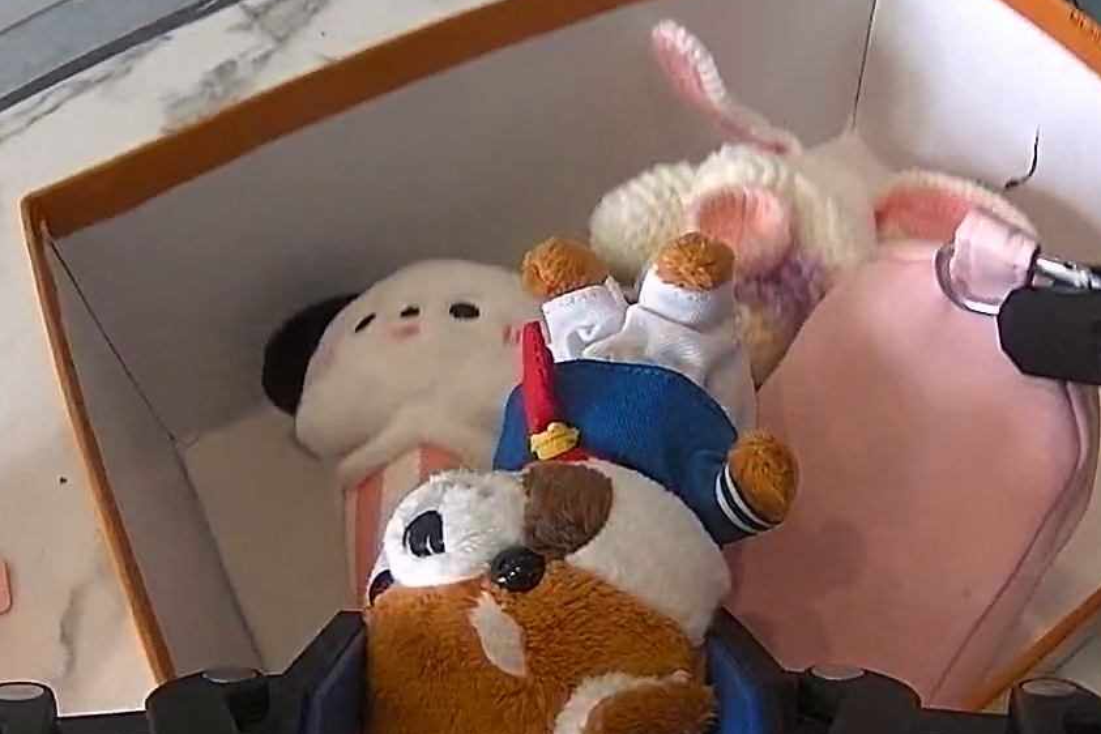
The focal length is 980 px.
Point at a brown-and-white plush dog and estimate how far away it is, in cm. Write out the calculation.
Location: (543, 604)
Edges: (367, 613), (703, 658)
Apparent size = sqrt((703 - 367)^2 + (658 - 613)^2) = 339 px
Actual size: about 4.9 cm
Distance = focal length * actual size / apparent size = 980 * 4.9 / 339 = 14.2 cm
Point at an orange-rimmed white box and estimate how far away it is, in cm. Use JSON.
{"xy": [862, 26], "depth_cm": 33.2}
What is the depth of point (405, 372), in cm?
23.9
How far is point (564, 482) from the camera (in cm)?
14.5
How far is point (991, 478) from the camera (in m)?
0.185
